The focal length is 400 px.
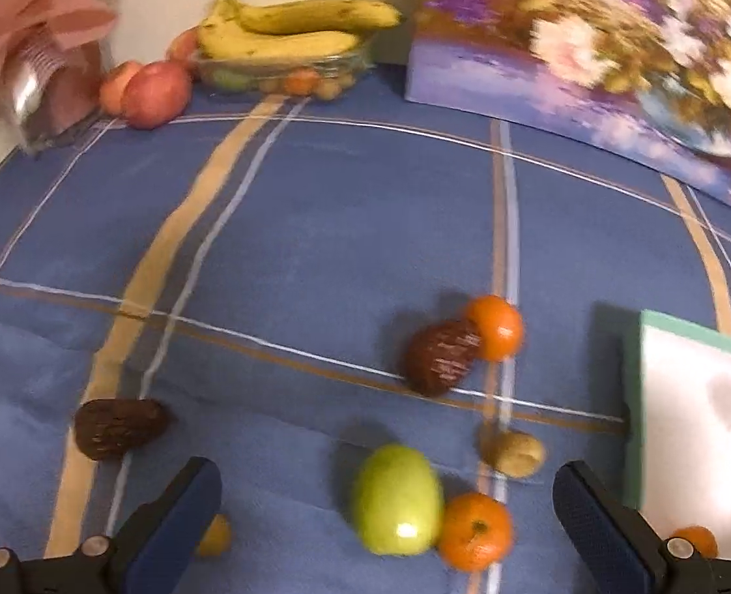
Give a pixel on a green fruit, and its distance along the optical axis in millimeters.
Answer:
(395,501), 143 millimeters

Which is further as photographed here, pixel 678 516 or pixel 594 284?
pixel 594 284

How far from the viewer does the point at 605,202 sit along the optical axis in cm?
29.5

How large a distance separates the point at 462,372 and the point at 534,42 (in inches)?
12.73

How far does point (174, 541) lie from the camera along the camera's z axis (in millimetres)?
70

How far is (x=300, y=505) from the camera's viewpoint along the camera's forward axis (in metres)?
0.17

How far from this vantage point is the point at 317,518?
16.6 cm

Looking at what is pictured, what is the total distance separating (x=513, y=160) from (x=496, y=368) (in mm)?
199

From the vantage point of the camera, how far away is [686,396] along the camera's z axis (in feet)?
0.65

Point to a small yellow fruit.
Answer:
(213, 534)

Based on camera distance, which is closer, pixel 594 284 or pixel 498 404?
pixel 498 404

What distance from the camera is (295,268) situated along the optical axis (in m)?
0.25

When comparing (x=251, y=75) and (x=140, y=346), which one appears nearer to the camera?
(x=140, y=346)

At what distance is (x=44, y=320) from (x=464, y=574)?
31.4 cm

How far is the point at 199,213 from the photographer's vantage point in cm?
27.4

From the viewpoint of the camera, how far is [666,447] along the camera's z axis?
18.0 centimetres

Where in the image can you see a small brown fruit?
[512,453]

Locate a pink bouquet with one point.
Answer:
(25, 34)

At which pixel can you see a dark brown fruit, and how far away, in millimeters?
(440, 357), 183 millimeters

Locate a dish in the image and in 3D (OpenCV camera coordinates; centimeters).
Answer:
(274,79), at (-9.5, -22.7, 36.3)

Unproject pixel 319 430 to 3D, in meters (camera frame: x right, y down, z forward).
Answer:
(-0.023, 0.066, 0.191)

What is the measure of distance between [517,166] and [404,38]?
0.760 feet

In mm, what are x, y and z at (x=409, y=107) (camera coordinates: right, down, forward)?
(41, -188, 363)
